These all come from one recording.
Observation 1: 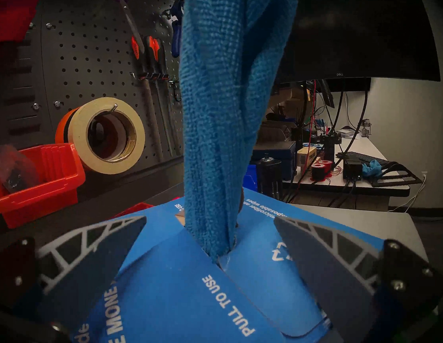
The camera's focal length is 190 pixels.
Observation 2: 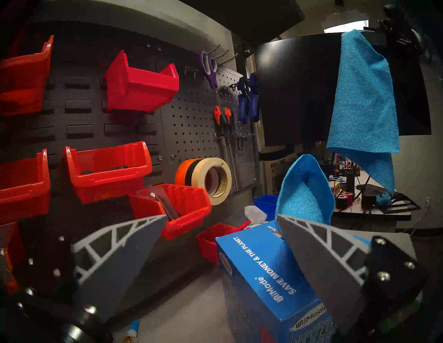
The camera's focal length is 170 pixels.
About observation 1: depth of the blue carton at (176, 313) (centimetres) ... 8.1
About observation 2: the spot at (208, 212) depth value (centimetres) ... 32.7
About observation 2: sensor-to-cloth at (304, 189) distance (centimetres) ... 18.0
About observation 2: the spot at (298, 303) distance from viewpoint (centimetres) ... 13.9
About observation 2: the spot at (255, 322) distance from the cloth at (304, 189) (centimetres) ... 17.0
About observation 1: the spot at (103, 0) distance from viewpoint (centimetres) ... 32.4
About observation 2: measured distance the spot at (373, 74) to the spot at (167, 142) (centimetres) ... 45.1
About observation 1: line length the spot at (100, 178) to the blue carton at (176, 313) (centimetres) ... 36.9
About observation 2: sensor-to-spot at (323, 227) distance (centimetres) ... 7.8
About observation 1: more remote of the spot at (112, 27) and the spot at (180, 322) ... spot at (112, 27)
